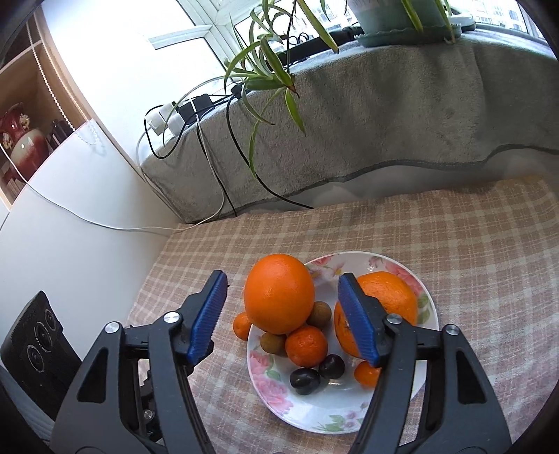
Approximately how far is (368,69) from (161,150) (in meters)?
0.38

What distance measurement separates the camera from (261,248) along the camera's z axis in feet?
1.09

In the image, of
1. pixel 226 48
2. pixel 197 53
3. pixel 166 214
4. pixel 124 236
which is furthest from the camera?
pixel 226 48

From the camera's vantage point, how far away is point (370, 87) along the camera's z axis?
0.19 meters

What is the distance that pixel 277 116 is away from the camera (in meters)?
0.26

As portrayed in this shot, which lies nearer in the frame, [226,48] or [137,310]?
[137,310]

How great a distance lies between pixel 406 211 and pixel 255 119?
23.6 cm

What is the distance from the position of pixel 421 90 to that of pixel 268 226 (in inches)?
11.87

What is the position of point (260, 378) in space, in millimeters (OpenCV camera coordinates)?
(-19, 150, 163)

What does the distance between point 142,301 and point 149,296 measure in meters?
0.03

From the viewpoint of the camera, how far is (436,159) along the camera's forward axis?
7.75 inches

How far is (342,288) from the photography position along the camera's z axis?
0.344ft

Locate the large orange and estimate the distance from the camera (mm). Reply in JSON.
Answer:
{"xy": [278, 293], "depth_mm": 160}

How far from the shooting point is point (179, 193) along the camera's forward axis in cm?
46.6

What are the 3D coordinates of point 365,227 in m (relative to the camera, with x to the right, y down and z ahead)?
(0.110, 0.009, 0.264)

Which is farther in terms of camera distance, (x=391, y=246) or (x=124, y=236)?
(x=124, y=236)

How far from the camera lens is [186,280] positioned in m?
0.37

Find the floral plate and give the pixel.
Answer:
(335, 412)

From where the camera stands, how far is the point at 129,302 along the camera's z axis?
397 millimetres
